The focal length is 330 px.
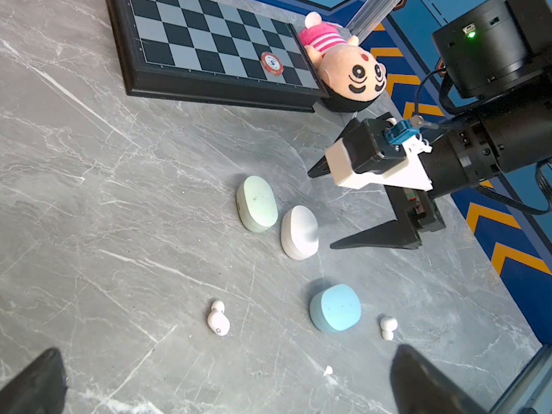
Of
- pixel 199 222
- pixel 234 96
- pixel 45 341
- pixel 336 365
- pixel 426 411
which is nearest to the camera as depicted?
pixel 426 411

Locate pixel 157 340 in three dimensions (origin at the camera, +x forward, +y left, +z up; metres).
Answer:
(0.276, 0.100, -0.102)

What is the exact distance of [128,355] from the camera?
0.852ft

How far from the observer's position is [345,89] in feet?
1.781

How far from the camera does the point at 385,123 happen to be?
0.272 metres

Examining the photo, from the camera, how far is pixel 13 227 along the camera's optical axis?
0.242 meters

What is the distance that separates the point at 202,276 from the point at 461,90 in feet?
0.890

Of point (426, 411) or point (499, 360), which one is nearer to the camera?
point (426, 411)

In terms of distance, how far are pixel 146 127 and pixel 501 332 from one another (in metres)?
0.609

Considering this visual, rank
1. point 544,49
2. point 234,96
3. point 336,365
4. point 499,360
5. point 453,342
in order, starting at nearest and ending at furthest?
1. point 544,49
2. point 336,365
3. point 234,96
4. point 453,342
5. point 499,360

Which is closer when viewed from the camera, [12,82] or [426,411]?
[426,411]

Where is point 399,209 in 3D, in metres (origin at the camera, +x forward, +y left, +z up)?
(0.312, -0.105, 0.000)

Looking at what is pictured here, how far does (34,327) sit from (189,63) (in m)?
0.299

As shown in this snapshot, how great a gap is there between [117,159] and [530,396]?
2.092 ft

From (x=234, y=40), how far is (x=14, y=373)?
1.400 feet

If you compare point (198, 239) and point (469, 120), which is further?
point (198, 239)

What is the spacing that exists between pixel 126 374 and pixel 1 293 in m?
0.107

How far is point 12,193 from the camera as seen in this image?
9.83 inches

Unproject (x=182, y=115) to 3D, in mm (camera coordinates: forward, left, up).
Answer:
(392, 117, 106)

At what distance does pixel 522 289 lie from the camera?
71.8 cm

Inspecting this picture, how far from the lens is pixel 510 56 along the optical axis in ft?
0.852

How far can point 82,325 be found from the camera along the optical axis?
24.7 centimetres

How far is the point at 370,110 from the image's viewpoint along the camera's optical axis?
0.691 meters
